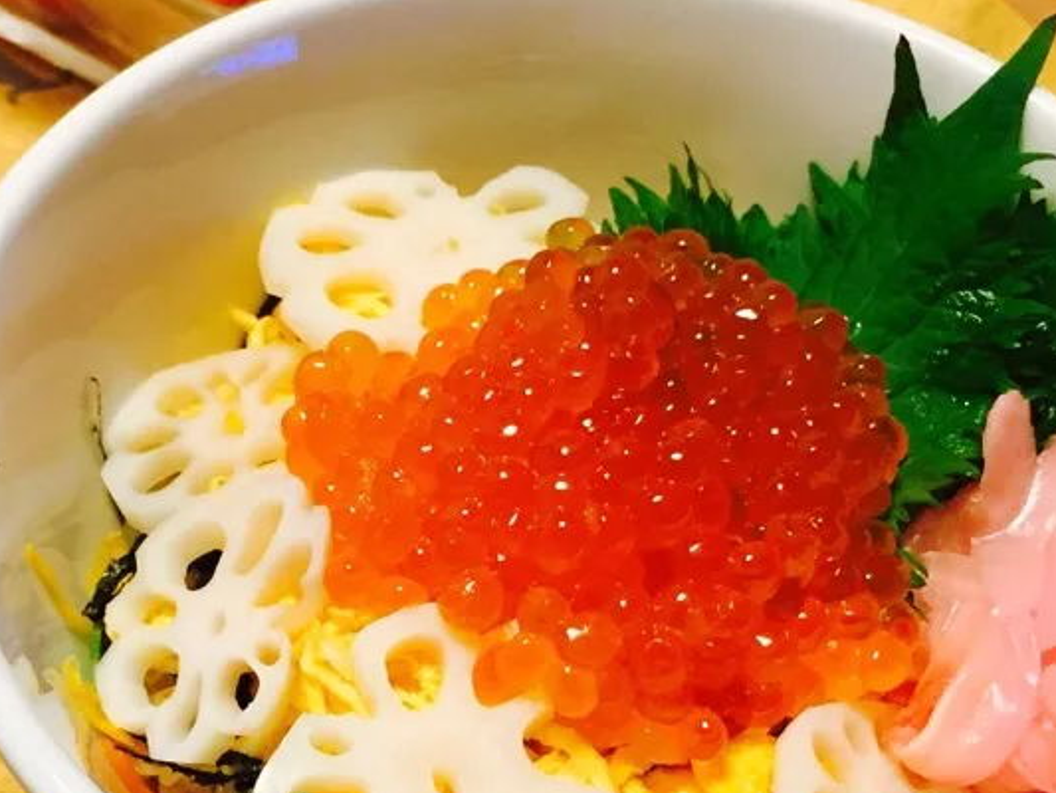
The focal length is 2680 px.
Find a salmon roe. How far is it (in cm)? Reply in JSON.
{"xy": [625, 488], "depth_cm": 28.5}
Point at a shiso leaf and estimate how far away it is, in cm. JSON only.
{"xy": [951, 268], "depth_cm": 31.5}
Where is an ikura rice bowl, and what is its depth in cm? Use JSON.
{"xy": [654, 581], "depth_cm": 28.8}
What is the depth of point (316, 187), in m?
0.331
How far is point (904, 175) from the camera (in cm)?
31.5
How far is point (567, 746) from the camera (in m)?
0.287
